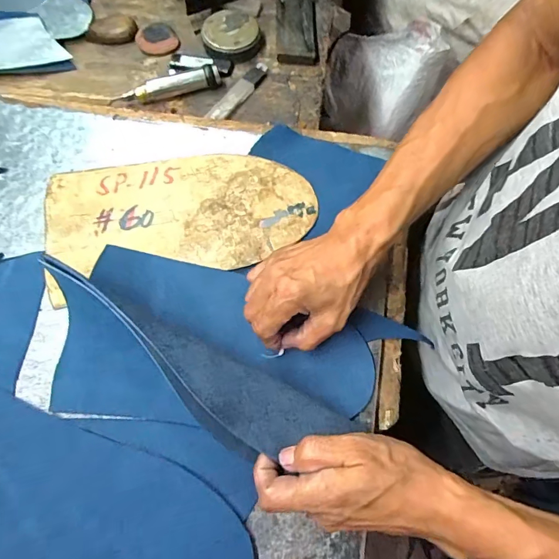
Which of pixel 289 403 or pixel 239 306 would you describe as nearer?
pixel 289 403

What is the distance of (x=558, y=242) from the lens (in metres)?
0.232

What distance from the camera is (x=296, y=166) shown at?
18.17 inches

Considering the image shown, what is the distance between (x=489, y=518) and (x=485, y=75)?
1.066 feet

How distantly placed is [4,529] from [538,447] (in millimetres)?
431

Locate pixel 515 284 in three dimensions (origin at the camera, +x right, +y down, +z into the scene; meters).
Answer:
(0.149, 0.003, 0.260)

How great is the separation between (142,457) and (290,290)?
192 millimetres

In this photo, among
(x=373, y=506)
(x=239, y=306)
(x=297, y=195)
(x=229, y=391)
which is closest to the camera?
(x=373, y=506)

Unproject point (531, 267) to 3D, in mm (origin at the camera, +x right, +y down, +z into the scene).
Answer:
(152, -7, 249)

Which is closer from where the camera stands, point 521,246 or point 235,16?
point 521,246

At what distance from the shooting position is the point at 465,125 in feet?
1.117

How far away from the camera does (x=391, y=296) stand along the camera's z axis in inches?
16.52

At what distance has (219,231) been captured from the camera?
0.429m

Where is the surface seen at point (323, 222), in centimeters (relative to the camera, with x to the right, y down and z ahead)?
(4.6, -6.0, 43.6)

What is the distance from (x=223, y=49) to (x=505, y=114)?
1.206 feet

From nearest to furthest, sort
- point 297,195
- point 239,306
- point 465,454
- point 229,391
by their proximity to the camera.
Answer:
point 229,391 < point 239,306 < point 297,195 < point 465,454

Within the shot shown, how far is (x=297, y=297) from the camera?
1.086 feet

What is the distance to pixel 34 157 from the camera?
47.1 centimetres

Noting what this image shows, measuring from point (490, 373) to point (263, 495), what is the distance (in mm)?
183

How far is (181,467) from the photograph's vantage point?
1.155ft

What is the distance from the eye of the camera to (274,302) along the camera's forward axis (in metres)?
0.339

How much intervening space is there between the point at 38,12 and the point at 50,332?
0.439m

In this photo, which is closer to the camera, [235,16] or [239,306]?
[239,306]
